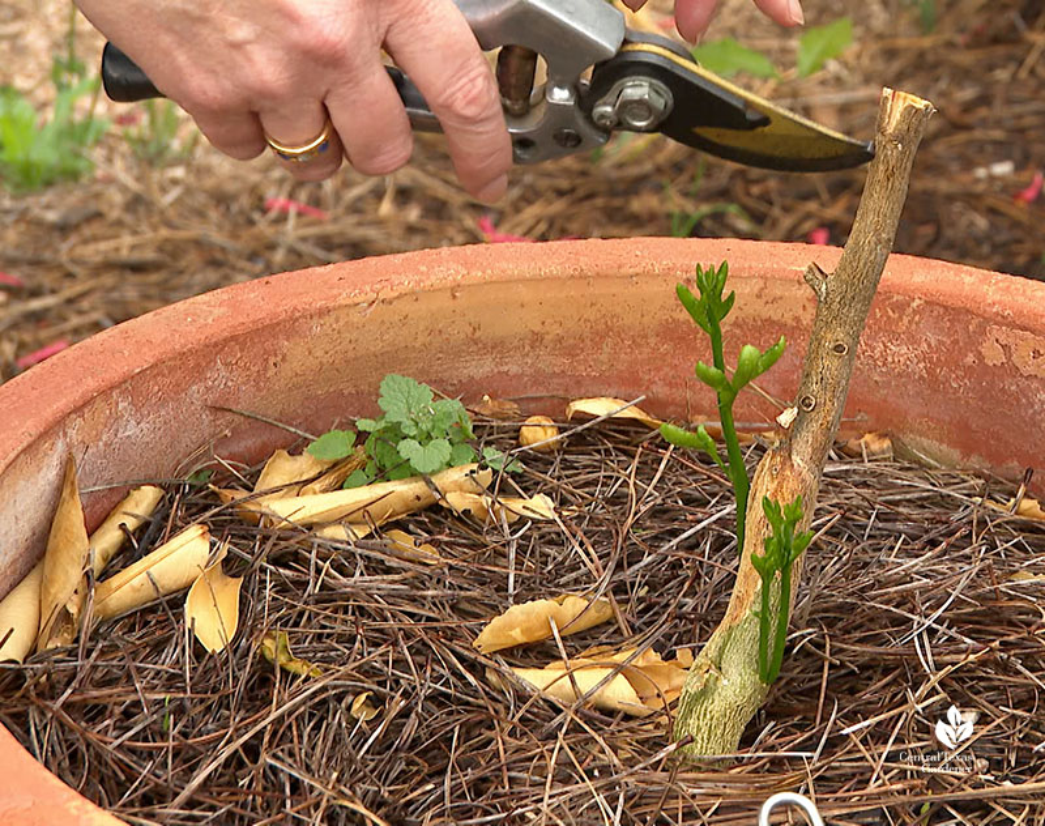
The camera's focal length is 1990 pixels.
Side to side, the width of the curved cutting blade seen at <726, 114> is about 0.9 inches.
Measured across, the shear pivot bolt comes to 0.6 inches.
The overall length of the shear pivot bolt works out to 0.9 inches.
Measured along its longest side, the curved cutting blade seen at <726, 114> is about 3.3 inches.
